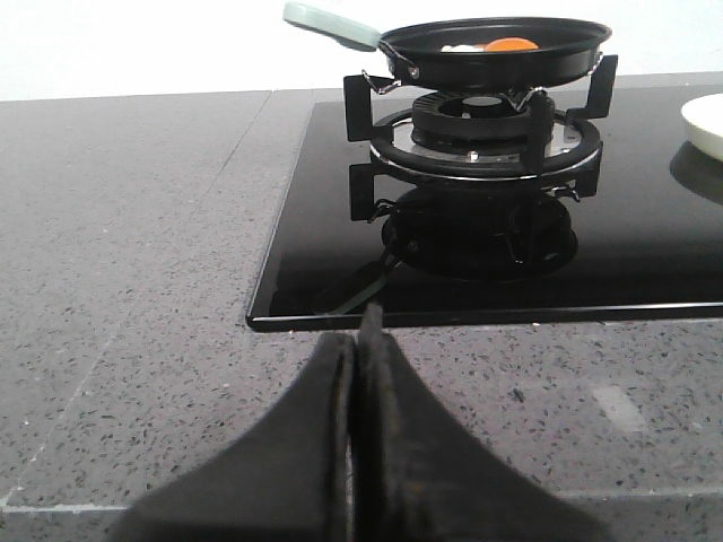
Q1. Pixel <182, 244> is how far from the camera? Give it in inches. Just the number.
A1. 12.9

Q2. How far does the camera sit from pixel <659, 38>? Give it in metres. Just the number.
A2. 0.681

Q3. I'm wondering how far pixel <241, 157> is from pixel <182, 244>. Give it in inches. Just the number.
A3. 6.3

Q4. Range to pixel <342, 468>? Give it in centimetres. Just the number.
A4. 8.0

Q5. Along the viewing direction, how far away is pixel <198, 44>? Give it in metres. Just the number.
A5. 0.674

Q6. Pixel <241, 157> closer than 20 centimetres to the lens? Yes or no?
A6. no

